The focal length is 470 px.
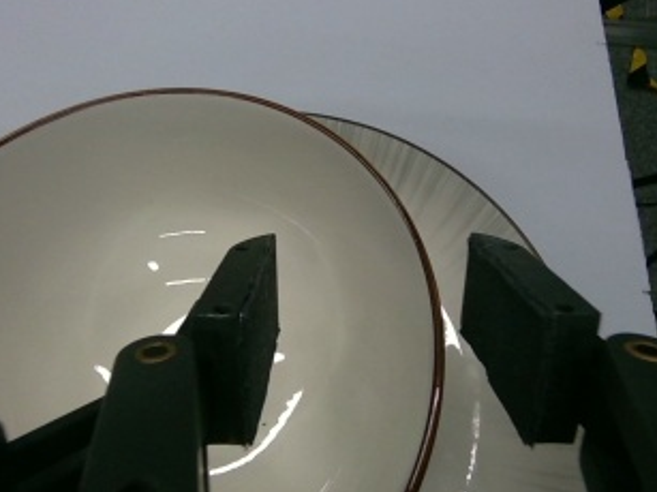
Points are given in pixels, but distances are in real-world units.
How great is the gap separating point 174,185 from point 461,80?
139 millimetres

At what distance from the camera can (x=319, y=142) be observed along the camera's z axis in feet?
0.34

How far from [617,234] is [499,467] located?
96 millimetres

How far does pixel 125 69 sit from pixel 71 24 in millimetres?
47

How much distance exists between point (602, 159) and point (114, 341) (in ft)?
0.62

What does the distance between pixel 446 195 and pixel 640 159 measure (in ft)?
3.29

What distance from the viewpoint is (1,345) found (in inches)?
4.52

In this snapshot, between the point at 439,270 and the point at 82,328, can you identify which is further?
the point at 439,270

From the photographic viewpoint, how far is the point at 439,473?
0.427 feet

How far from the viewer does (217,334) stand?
6.8 cm

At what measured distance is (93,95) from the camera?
0.21m

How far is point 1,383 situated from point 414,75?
0.605 feet

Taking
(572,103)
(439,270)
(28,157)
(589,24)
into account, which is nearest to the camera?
(28,157)

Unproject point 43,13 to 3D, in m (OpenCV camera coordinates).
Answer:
(-0.144, -0.117, 0.234)

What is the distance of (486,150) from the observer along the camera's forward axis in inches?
7.30

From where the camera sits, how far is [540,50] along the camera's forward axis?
209mm

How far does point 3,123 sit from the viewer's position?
0.20 m

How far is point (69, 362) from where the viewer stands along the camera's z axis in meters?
0.13

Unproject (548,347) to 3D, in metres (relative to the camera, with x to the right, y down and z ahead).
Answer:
(0.034, 0.015, 0.070)

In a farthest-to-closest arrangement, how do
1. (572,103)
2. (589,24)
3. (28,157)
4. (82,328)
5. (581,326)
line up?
(589,24)
(572,103)
(82,328)
(28,157)
(581,326)

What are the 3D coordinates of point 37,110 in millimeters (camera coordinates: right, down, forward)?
(-127, -60, 203)
